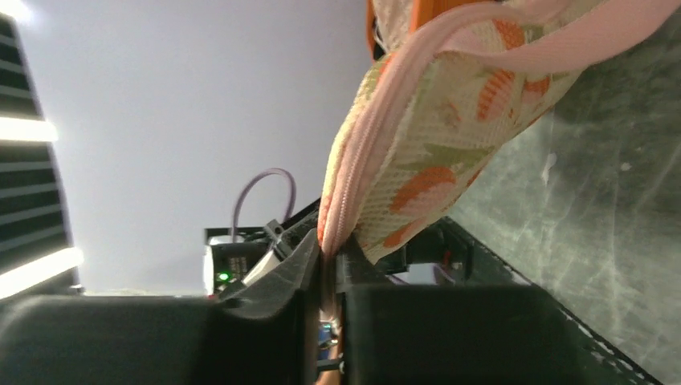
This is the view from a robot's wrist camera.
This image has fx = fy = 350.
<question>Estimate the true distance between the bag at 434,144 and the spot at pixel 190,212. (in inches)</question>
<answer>33.0</answer>
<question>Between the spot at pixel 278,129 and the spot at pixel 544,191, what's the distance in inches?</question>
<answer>24.2</answer>
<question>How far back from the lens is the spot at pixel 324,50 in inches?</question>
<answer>30.9</answer>
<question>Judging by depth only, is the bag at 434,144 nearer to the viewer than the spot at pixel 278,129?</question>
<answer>yes</answer>
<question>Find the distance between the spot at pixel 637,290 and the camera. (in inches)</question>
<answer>9.3</answer>
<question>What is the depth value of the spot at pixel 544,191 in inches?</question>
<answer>13.2</answer>
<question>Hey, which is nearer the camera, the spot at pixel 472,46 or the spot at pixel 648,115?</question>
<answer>spot at pixel 472,46</answer>
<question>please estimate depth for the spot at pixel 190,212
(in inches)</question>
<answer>33.8</answer>
